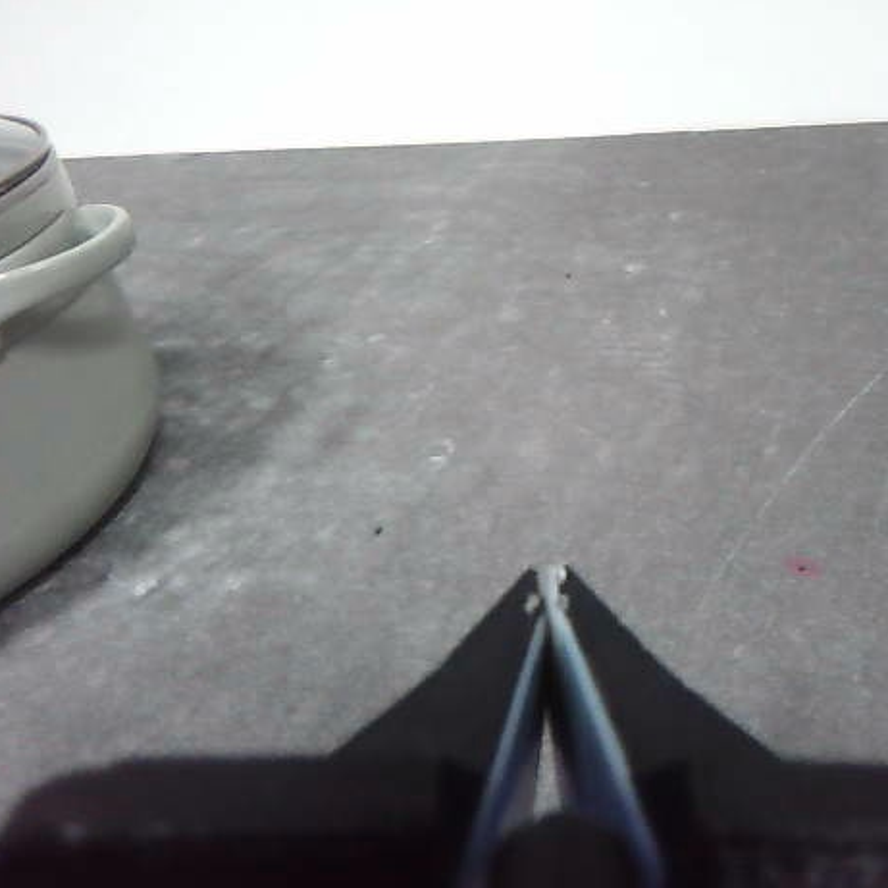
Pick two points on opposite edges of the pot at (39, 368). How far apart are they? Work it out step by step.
True size ≈ 17.8 cm
Edges: (36, 126), (36, 571)
Size in the image = 571 - 126 = 445 px
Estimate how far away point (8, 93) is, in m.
0.864
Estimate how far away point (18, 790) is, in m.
0.256
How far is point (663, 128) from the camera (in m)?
0.752
